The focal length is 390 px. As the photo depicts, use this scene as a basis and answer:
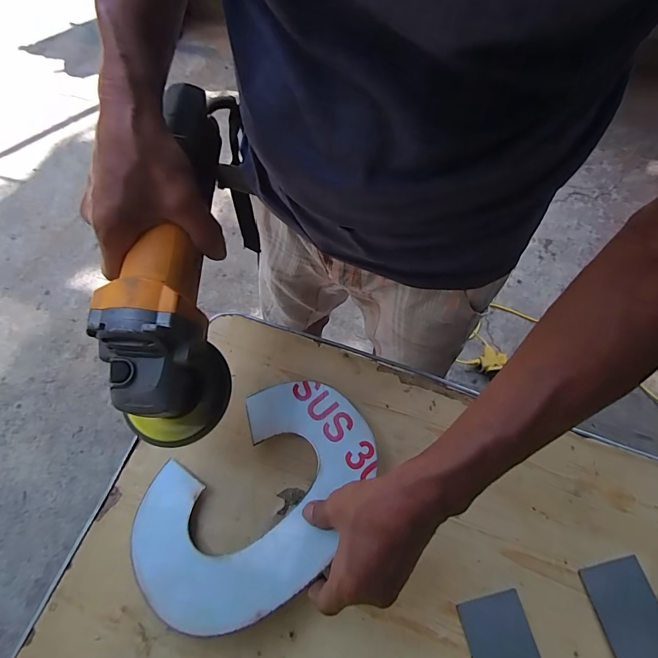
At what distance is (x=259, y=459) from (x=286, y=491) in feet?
0.144

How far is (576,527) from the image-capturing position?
1.227 ft

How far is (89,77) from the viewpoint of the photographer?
6.080ft

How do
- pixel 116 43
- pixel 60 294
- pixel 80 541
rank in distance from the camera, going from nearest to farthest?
pixel 116 43 < pixel 80 541 < pixel 60 294

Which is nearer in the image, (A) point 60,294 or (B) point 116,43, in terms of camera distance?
(B) point 116,43

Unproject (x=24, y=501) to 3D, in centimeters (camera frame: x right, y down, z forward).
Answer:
(-83.9, 47.5, 106.1)

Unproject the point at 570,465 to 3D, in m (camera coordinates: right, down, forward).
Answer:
(0.250, 0.141, 0.398)

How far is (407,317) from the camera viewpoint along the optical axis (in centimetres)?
46.6

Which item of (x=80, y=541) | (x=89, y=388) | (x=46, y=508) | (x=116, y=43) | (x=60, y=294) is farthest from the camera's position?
(x=60, y=294)

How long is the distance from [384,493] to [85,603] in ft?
0.994

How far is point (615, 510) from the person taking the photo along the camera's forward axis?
37.9cm

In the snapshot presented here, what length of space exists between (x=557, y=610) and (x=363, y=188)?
40.4 cm

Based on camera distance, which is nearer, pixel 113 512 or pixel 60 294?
pixel 113 512

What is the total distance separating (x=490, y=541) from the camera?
1.235 ft

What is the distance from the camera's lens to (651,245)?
8.97 inches

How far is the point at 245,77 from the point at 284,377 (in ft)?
0.944

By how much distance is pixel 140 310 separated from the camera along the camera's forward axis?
25.9 cm

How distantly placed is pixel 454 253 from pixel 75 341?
1344mm

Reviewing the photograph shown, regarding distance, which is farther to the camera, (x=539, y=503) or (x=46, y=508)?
(x=46, y=508)

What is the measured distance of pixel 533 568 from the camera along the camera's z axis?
0.364 metres

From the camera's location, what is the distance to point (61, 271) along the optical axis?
1388mm

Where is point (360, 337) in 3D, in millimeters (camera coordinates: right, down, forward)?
(100, 27, 1244)

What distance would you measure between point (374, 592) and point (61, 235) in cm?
168.1
